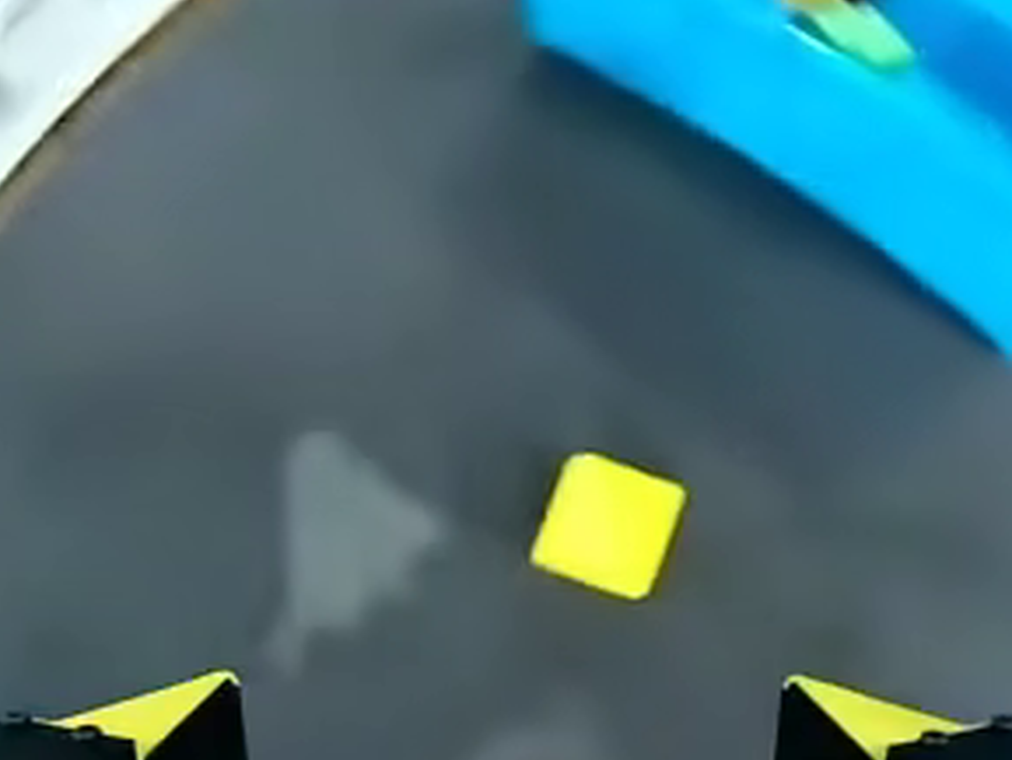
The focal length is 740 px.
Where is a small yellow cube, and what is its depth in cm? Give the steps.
Position in the image: (607, 527)
Edge pixels: (552, 504), (667, 548)
Apparent size = √((667 − 552)² + (548 − 504)²) = 123 px
Real size ≈ 3.2 cm
Depth = focal length × real size ÷ apparent size = 740 × 3.2 ÷ 123 = 19.3 cm
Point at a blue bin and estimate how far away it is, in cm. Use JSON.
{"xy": [1006, 166], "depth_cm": 15.3}
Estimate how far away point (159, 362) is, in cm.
25.6
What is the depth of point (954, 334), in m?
0.217
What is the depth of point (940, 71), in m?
0.243
